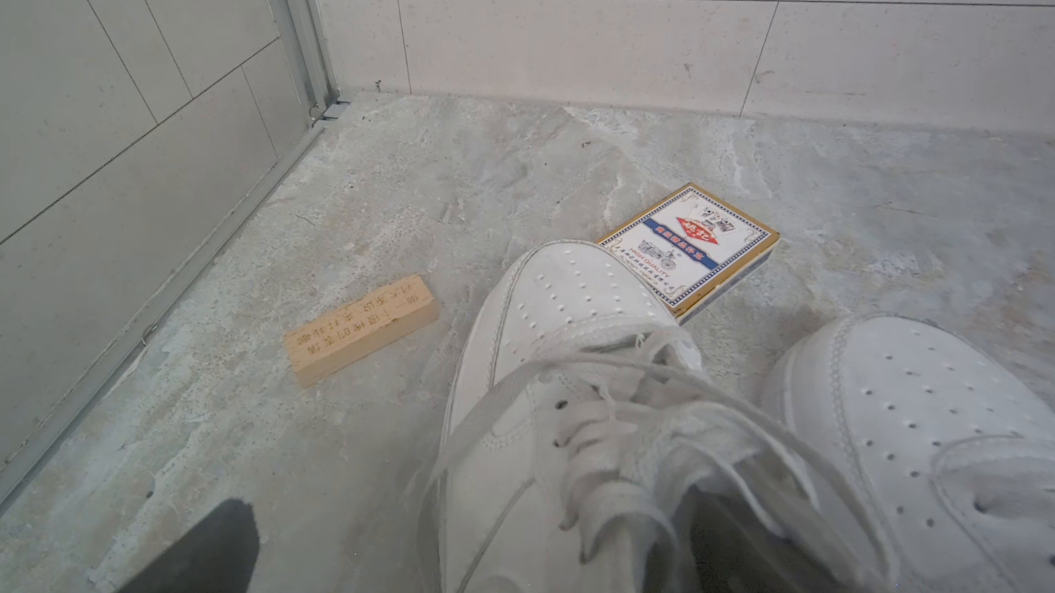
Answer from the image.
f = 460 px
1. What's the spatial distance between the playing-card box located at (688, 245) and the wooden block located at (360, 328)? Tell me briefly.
About 17.8cm apart.
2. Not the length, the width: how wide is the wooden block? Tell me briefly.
2.6cm or so.
